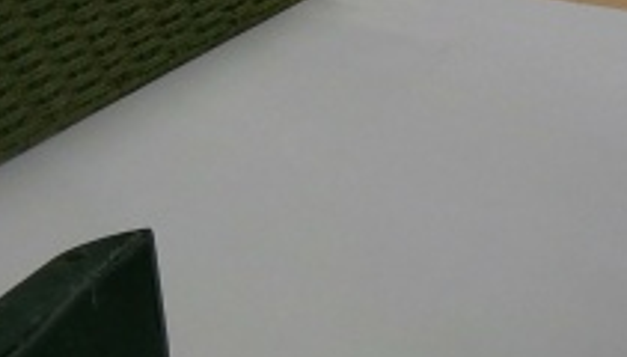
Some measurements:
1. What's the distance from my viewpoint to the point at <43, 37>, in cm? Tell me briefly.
The camera is separated from the point at <43, 37> by 44.8 cm.
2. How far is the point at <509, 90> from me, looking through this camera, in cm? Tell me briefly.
In camera coordinates, the point at <509, 90> has a depth of 37.2 cm.
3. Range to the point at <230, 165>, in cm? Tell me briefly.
From where the picture was taken, the point at <230, 165> is about 38.5 cm away.
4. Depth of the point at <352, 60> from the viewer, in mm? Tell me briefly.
Measured from the camera, the point at <352, 60> is 453 mm away.
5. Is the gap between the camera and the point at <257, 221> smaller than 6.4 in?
no
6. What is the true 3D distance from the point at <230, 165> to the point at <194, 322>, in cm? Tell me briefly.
The Euclidean distance from the point at <230, 165> to the point at <194, 322> measures 11.9 cm.
